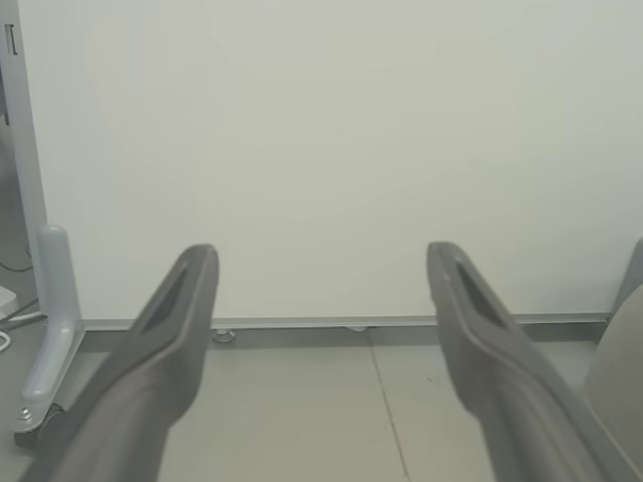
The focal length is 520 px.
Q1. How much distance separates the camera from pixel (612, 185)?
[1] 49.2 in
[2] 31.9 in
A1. 2

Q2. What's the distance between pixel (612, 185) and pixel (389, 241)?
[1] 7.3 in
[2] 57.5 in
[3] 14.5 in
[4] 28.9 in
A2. 3

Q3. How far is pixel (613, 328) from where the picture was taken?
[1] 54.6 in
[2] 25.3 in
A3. 2

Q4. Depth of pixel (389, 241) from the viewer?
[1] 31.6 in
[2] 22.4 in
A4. 1

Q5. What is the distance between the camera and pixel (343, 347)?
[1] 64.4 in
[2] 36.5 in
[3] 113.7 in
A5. 2

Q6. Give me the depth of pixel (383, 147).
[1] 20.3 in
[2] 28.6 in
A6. 2

